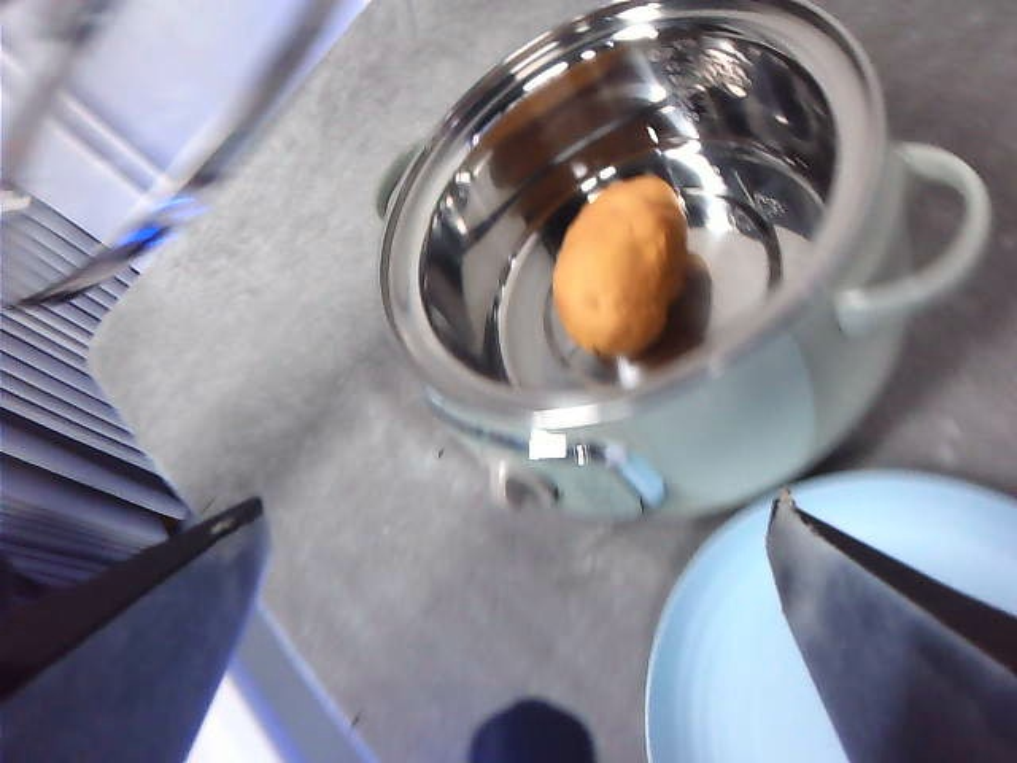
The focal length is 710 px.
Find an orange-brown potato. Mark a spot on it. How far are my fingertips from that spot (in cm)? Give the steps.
Where the fingertips would meet: pixel (520, 517), depth ≈ 13.4 cm
Orange-brown potato: pixel (618, 263), depth ≈ 34.4 cm
Ahead = object depth − fingertip depth = 34.4 − 13.4 = 21.0 cm
Right of the fingertips ≈ 4.7 cm
Down from the fingertips ≈ -8.2 cm
Distance = √(ahead² + right² + down²) = √(21.0² + 4.7² + (-8.2)²) = 23.0 cm
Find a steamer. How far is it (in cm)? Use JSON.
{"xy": [747, 429], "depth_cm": 29.2}
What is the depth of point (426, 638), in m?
0.416
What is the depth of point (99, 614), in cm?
8.6
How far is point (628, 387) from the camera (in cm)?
27.2
